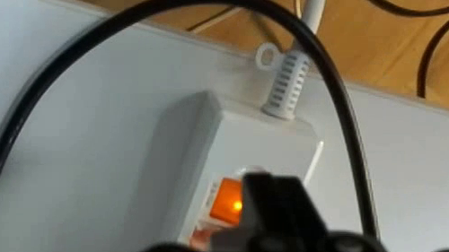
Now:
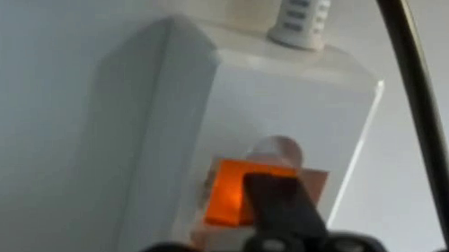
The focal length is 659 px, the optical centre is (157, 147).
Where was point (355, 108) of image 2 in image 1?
[304, 156]
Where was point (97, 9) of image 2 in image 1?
[162, 82]
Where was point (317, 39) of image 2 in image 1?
[289, 113]
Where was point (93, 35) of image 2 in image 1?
[158, 98]
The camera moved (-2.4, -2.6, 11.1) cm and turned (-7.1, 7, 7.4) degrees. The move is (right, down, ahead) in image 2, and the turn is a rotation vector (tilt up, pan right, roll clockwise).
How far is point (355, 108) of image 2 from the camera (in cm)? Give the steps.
Match in image 1: (304, 156)
Lens distortion: small
Corrected for the turn = (304, 156) rotated by (7.1, -7, -7.4) degrees = (217, 61)
Parallax in x = 217 - 355 = -138 px
Pixels from centre = 217 - 157 = 60 px
Depth = (focal length * move right - pixels from centre * move ahead) / parallax = (659 * (-2.4) - 60 * 11.1) / (-138) = (-1581.6 - 666) / (-138) = -2247.6 / (-138) = 16.3 cm
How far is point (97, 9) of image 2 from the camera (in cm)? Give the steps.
Match in image 1: (162, 82)
Lens distortion: small
Corrected for the turn = (162, 82) rotated by (7.1, -7, -7.4) degrees = (66, 3)
Parallax in x = 66 - 97 = -31 px
Pixels from centre = 66 - 157 = -91 px
Depth = (focal length * move right - pixels from centre * move ahead) / parallax = (659 * (-2.4) - (-91) * 11.1) / (-31) = (-1581.6 - (-1010.1)) / (-31) = -571.5 / (-31) = 18.4 cm
